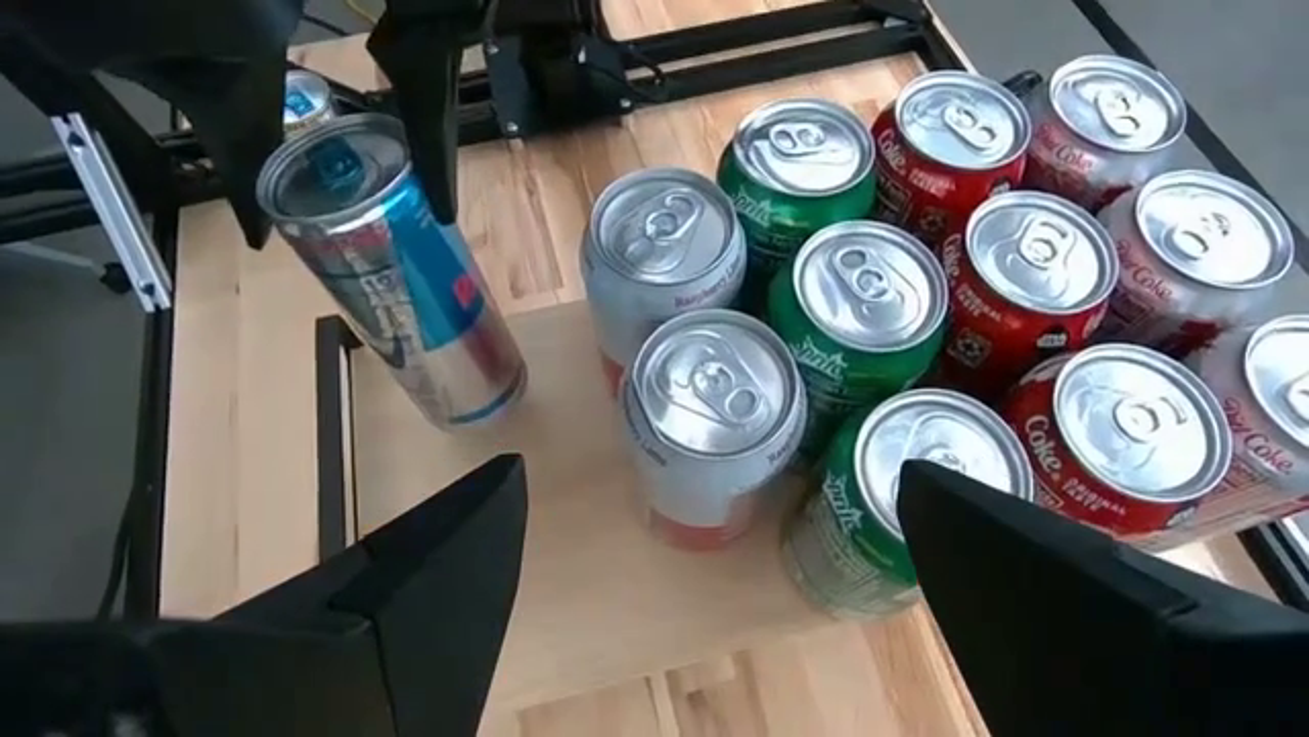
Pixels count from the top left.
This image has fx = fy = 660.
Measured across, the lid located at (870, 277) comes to 5 centimetres.
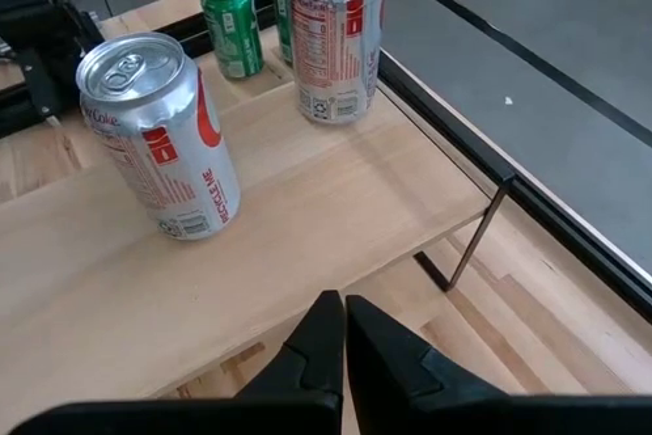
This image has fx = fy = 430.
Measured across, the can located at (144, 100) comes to 6 centimetres.
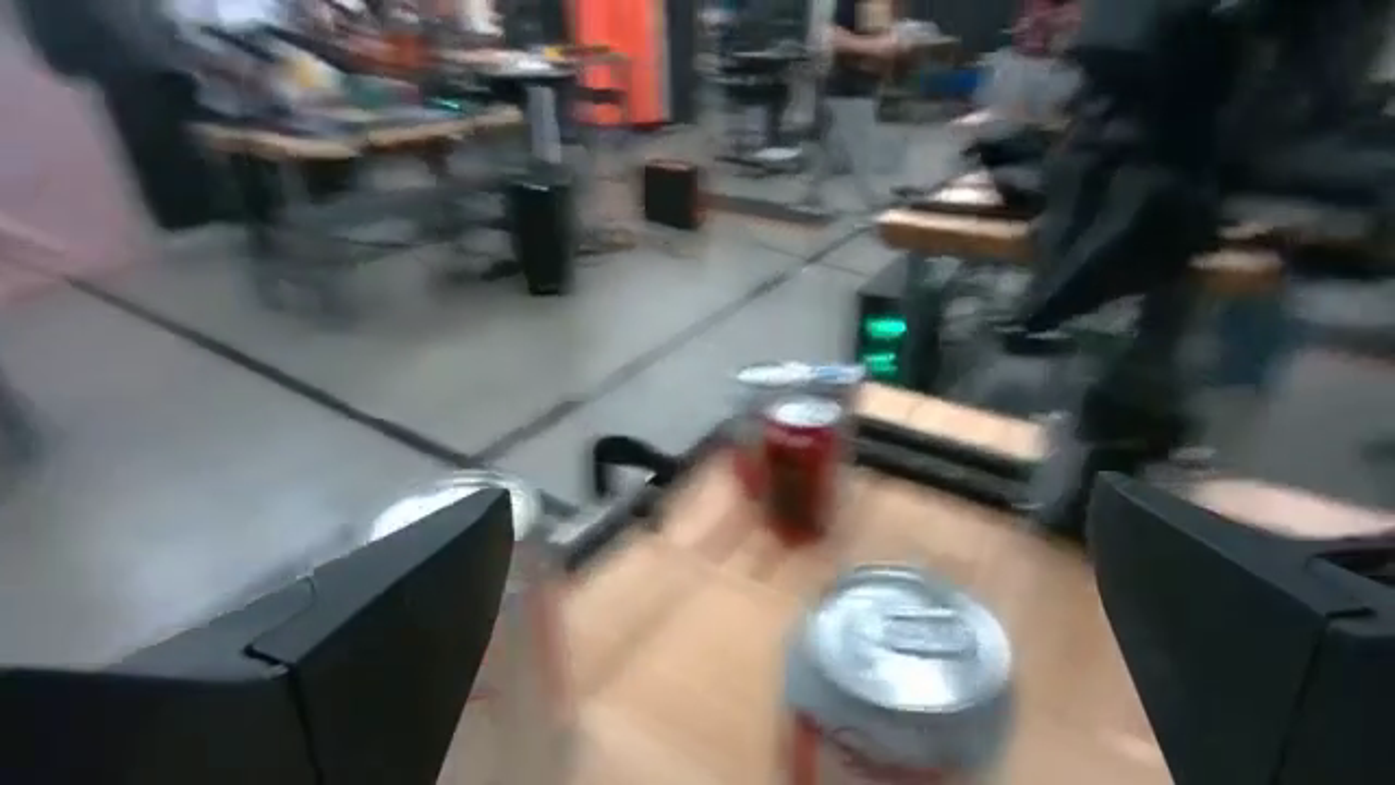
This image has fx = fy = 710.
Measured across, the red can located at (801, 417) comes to 6 centimetres.
